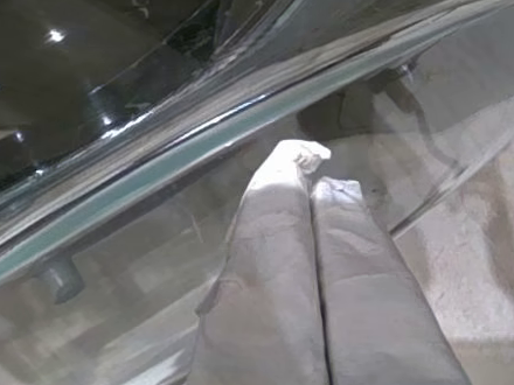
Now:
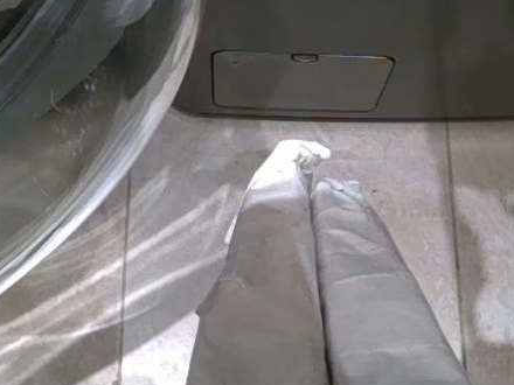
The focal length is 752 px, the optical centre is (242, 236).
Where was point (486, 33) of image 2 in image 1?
out of view
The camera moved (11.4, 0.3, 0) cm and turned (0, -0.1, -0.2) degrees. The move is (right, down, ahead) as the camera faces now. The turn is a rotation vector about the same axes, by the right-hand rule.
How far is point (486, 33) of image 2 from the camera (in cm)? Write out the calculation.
Same point in image 1: out of view, so can't triangulate
Depth by eye ≈ 61.9 cm
